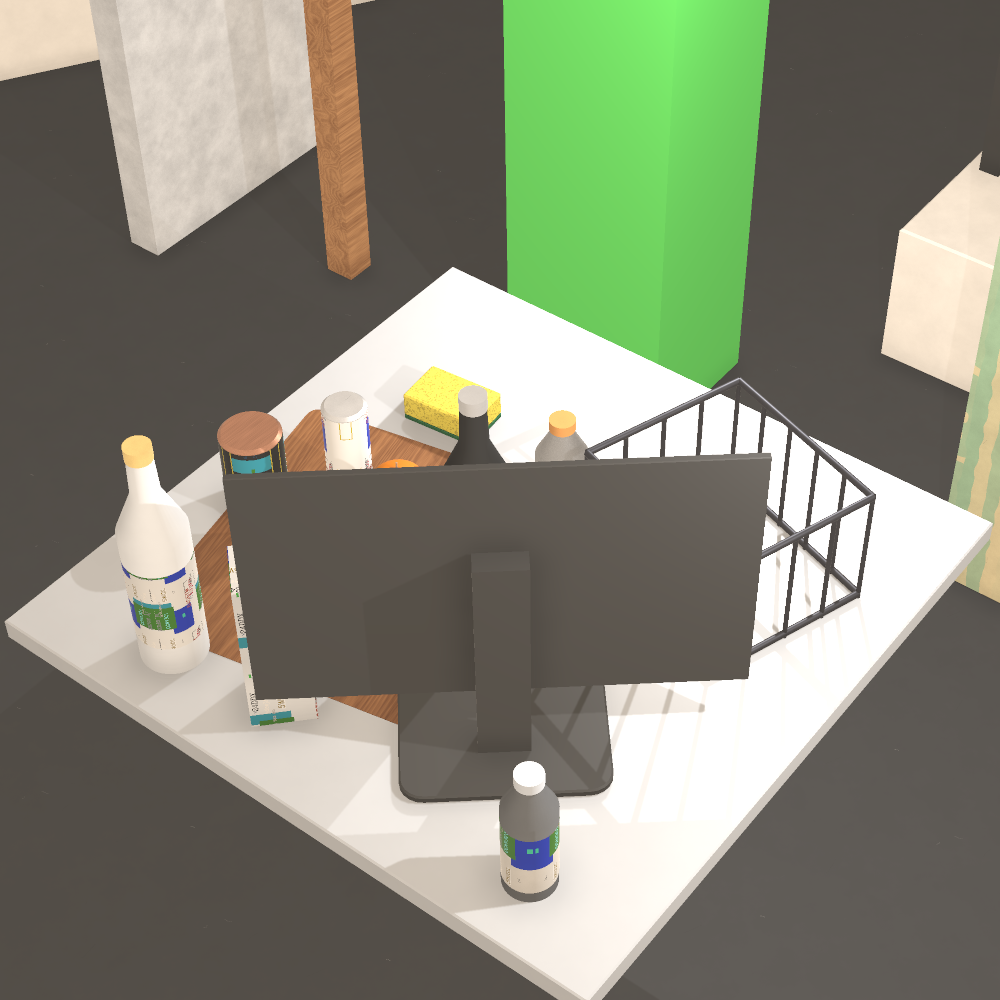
Need depth of the sponge at x=441, y=402 from the camera. Tell me briefly.
Answer:
Around 2.46m.
How far is it from the can at x=346, y=431 over to the monitor at x=499, y=600? Answer in a sentence.
Answer:
I'd say 0.43m.
How far off is the monitor at x=499, y=600 from whoever took this picture? Answer in a sentence.
Answer:
It's roughly 1.95m from the lens.
Identify whichever of the bottle at x=529, y=835 and the can at x=346, y=431 lies farther from the camera. Tell me briefly.
Answer:
The can, I'd say.
Estimate the camera's range to pixel x=418, y=129. Answer in a sentence.
Answer:
It's 4.31m away.
What's the z-distance of pixel x=555, y=475 from the camera? Answer in a sentence.
Answer:
That's 1.87m.
Does pixel x=718, y=158 or pixel x=165, y=587 sit farther from the camera? Answer in a sentence.
Answer:
Pixel x=718, y=158 is the farther one.
